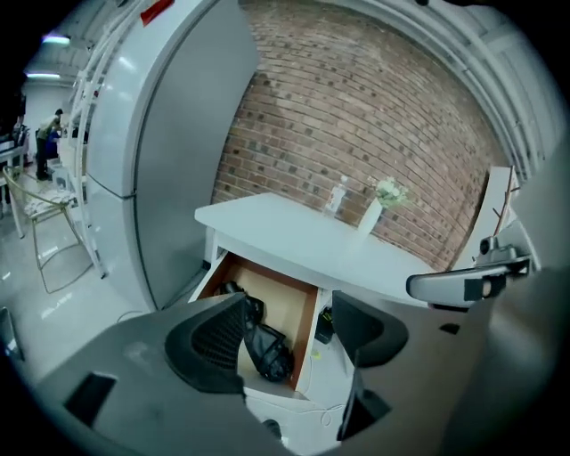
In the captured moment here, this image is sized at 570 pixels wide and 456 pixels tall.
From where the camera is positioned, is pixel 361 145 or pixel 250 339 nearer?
pixel 250 339

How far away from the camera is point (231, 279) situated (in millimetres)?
375

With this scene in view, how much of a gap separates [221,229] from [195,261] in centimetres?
76.1

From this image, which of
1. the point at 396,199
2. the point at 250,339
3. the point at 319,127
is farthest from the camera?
the point at 319,127

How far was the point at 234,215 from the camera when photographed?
0.282 metres

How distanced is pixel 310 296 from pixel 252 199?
1.163 ft

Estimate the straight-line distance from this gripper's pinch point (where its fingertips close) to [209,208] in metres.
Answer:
0.238

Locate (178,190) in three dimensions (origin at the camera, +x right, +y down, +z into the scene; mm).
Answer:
(-445, -155, 457)

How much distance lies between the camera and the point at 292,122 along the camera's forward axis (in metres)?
0.610

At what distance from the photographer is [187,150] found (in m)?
0.412

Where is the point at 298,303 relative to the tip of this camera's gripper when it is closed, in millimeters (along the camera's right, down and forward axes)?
(29, 177, 267)

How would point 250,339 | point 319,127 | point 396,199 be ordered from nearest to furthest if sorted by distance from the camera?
point 250,339 < point 396,199 < point 319,127

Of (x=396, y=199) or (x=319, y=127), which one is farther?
(x=319, y=127)

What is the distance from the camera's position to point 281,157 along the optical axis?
0.677 meters

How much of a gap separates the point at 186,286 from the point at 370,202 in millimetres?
1232

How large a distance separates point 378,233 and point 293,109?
2.888ft

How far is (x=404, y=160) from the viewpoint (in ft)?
1.957

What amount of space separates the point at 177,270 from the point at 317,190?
35.01 inches

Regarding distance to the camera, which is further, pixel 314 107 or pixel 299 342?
pixel 314 107

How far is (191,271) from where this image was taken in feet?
2.482

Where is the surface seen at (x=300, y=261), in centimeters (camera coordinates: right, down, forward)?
(2.4, 5.9, 22.9)

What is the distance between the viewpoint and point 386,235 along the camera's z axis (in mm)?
751

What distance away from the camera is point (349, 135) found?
60.2 cm

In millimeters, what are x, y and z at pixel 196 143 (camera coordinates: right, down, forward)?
(-370, -345, 439)

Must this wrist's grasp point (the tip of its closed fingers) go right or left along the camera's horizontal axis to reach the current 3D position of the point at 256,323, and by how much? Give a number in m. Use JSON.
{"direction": "left", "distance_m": 0.078}

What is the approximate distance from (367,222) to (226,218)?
2.035 ft

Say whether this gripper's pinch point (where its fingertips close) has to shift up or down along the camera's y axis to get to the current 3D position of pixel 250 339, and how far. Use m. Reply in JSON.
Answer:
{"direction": "down", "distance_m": 0.188}
